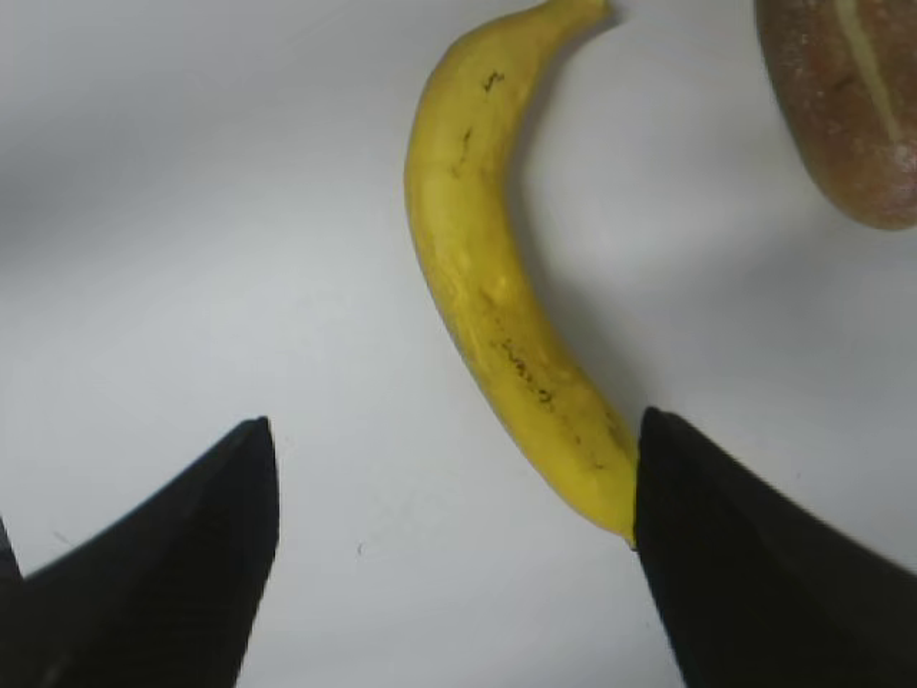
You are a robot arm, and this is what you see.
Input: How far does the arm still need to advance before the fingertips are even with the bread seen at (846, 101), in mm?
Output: 116
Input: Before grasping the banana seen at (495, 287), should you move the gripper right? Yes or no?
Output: yes
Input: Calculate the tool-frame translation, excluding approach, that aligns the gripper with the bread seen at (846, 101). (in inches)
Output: right 4.7; up 1.8
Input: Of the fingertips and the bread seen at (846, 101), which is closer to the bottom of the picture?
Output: the fingertips
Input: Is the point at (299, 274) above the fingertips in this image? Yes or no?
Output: yes
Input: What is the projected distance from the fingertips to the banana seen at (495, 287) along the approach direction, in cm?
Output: 11.9
